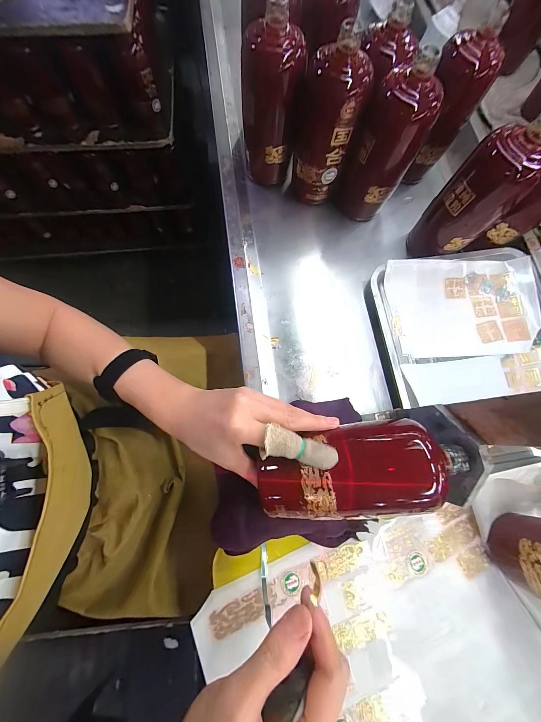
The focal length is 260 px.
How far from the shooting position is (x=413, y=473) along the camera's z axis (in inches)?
9.02

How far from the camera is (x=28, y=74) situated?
0.61 metres

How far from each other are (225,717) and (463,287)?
53.0 cm

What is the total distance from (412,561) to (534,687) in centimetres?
16.0

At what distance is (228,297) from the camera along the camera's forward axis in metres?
1.25

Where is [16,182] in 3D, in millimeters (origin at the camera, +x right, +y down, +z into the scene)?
(-821, -575, 843)

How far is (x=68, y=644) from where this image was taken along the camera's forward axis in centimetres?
57.6

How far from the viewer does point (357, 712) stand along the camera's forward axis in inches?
10.62

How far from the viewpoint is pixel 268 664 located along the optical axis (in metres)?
0.16

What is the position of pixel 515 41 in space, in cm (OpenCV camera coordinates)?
(47.9, -62.5, 51.2)

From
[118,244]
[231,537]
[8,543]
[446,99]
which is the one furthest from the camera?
[118,244]

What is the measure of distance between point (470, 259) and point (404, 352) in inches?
7.38

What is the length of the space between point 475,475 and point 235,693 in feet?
0.79

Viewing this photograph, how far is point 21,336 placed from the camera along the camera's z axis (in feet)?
0.89

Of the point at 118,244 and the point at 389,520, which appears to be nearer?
the point at 389,520

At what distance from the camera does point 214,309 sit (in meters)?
1.28

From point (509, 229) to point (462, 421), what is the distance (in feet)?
1.09

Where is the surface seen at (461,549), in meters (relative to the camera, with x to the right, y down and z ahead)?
(0.233, 0.230, 0.318)

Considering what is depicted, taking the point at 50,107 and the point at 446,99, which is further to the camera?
the point at 50,107

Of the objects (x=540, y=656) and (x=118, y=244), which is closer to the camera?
(x=540, y=656)

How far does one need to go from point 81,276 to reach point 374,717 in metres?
1.47

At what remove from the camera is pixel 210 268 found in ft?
3.81

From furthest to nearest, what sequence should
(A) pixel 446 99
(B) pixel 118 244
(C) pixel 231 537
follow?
(B) pixel 118 244, (A) pixel 446 99, (C) pixel 231 537
